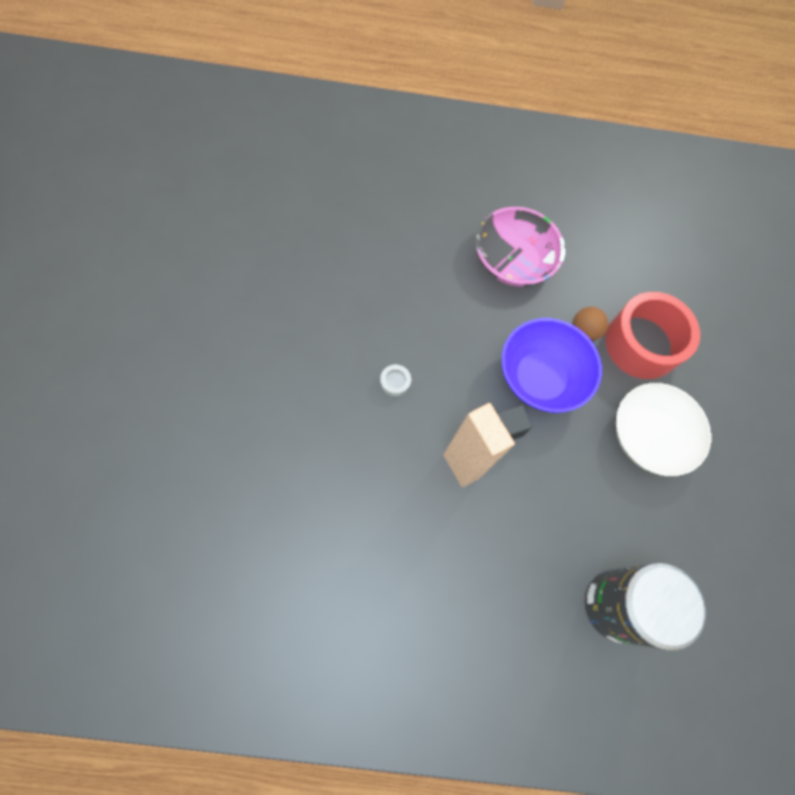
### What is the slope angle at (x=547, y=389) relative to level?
0 degrees

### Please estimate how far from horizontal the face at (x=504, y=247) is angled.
0 degrees

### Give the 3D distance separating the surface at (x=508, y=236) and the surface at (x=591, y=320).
0.17m

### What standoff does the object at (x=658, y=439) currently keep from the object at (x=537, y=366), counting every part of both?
0.04m

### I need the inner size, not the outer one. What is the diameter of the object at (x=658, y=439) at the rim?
0.11m

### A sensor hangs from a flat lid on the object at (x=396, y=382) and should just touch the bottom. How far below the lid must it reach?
0.01m

